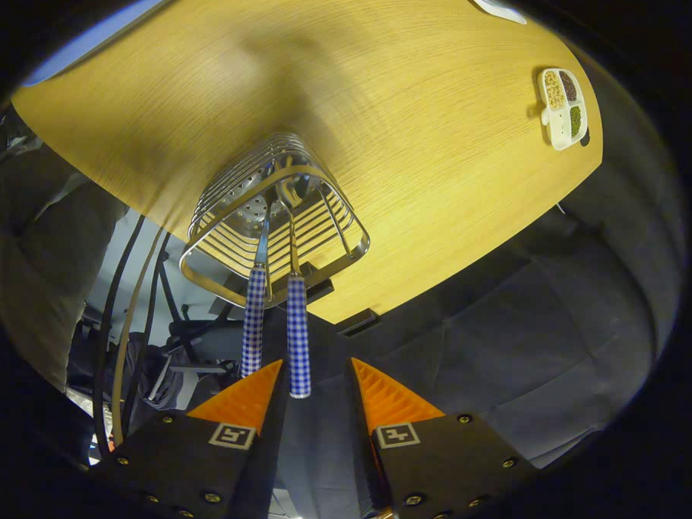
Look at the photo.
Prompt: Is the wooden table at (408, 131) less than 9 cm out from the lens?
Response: nope

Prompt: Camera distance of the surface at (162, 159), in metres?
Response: 0.151

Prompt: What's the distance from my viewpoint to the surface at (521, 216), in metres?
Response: 0.348

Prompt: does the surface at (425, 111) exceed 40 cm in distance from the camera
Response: nope

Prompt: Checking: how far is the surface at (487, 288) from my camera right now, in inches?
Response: 22.7

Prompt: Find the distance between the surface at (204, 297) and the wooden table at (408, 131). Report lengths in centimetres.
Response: 153.6

